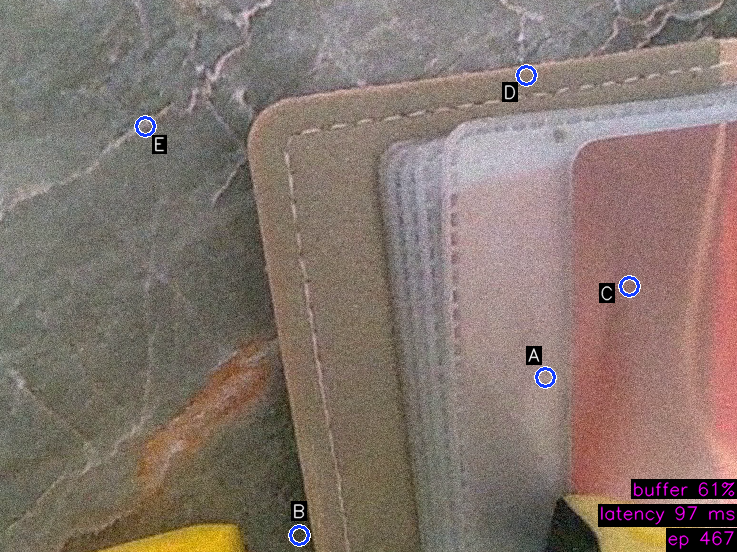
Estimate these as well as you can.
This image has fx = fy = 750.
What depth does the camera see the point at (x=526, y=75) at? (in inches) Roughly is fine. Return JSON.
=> {"estimate_in": 3}
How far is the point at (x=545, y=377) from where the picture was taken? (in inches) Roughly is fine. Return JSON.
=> {"estimate_in": 4}
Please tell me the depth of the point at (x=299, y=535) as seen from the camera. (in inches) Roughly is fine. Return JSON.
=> {"estimate_in": 4}
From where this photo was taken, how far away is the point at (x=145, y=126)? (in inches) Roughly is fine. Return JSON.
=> {"estimate_in": 3}
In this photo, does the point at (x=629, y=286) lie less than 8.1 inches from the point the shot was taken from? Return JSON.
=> {"estimate": true}
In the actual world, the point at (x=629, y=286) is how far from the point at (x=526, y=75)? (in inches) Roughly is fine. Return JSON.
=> {"estimate_in": 1}
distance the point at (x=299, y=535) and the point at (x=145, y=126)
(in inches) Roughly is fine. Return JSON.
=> {"estimate_in": 2}
